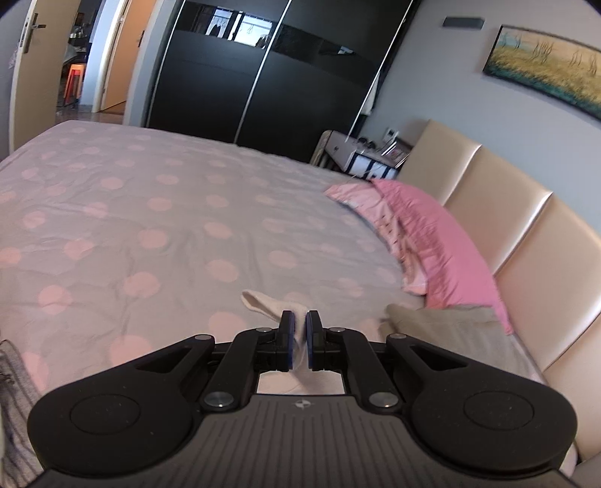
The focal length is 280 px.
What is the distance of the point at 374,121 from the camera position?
230.0 centimetres

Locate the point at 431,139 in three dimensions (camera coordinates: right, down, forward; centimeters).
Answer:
(79.4, -67.7, 149.8)

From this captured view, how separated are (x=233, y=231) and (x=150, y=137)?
2.475 ft

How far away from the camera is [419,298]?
0.82m

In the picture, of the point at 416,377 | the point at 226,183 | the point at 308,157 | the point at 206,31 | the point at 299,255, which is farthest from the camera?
the point at 308,157

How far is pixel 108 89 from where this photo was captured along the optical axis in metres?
2.57

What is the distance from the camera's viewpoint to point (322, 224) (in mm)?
970

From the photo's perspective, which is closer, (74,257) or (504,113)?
(74,257)

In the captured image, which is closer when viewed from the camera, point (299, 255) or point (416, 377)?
point (416, 377)

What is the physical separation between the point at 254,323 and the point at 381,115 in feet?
7.57

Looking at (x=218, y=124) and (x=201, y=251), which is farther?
(x=218, y=124)

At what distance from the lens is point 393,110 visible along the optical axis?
81.05 inches

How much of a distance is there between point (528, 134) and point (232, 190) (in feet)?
4.64

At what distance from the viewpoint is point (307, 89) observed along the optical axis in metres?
2.12

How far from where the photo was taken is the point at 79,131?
879 millimetres

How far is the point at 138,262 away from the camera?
1.676ft

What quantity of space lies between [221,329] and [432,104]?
1955 millimetres

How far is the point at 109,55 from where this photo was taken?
2231 mm

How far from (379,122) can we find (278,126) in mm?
895

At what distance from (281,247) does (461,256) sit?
600mm

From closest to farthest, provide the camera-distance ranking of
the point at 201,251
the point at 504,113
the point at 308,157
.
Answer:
the point at 201,251 < the point at 504,113 < the point at 308,157

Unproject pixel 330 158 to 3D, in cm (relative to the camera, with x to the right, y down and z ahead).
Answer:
(21.1, -66.7, 199.3)

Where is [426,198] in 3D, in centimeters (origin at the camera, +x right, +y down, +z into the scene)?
(52.0, -21.2, 107.1)
